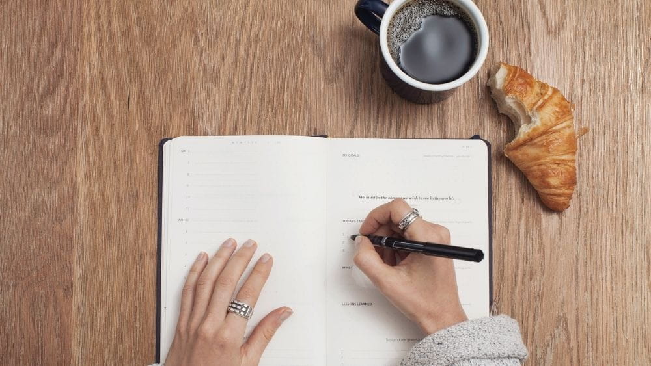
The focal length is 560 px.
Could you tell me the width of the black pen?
1.0 centimeters
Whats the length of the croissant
14.1 centimeters
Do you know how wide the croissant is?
7.0 centimeters
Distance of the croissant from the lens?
51.7 centimeters
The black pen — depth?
46.1 centimeters
